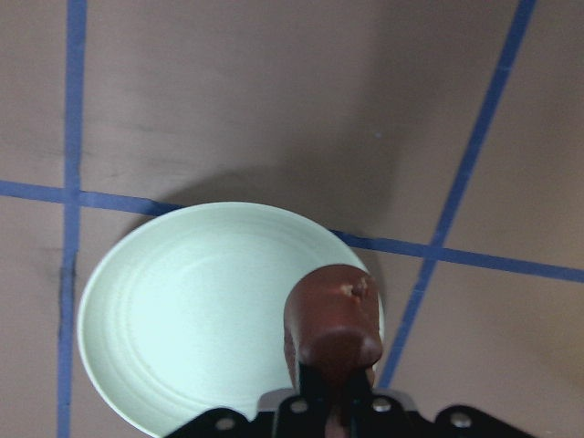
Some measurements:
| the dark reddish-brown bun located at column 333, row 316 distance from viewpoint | 136 millimeters |
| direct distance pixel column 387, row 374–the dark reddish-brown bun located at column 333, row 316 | 223 millimeters |
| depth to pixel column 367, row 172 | 270 millimeters |
